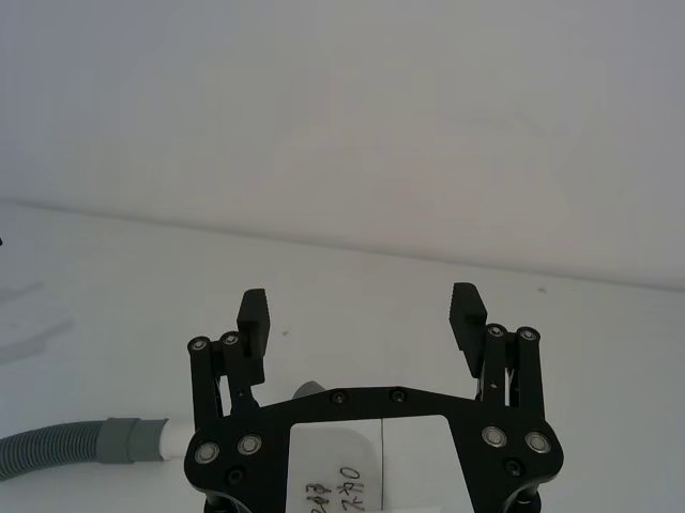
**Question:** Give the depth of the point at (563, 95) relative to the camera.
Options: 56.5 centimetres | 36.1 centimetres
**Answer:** 36.1 centimetres

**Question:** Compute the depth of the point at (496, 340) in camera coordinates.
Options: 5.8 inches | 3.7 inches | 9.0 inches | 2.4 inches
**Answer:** 5.8 inches

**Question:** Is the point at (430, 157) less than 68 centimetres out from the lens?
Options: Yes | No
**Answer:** Yes

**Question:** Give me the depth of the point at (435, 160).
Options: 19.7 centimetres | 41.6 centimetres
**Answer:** 41.6 centimetres

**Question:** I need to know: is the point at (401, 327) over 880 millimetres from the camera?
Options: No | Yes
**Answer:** No

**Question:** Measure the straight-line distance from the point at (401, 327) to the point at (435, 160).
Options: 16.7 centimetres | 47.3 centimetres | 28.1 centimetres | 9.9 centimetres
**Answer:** 16.7 centimetres

